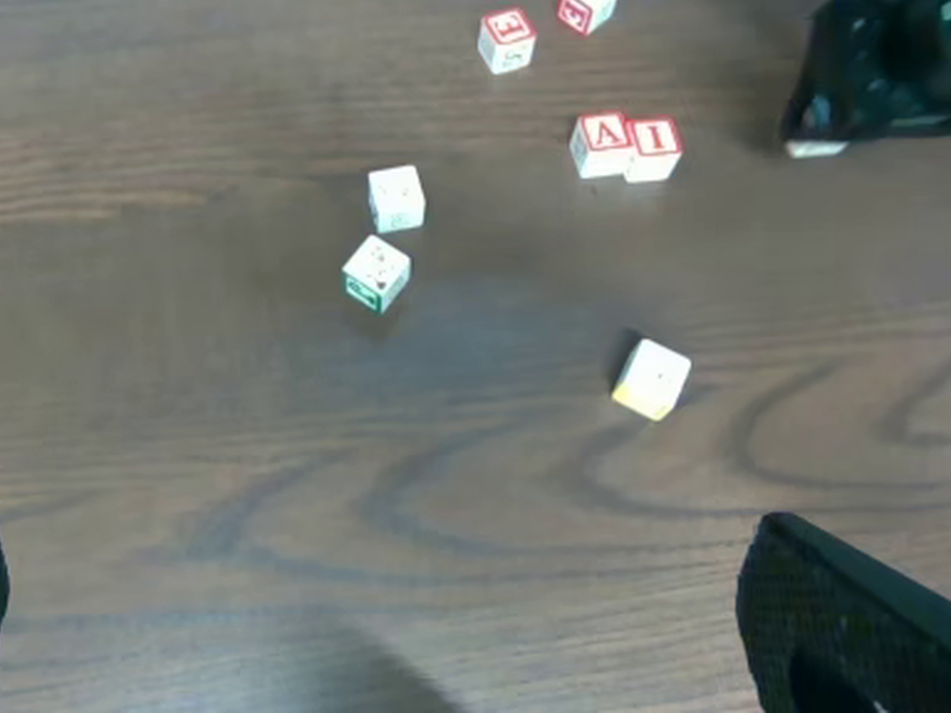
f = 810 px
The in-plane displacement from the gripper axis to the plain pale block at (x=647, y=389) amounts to 158mm to the right and 187mm down.
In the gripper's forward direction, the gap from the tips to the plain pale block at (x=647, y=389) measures 303mm.
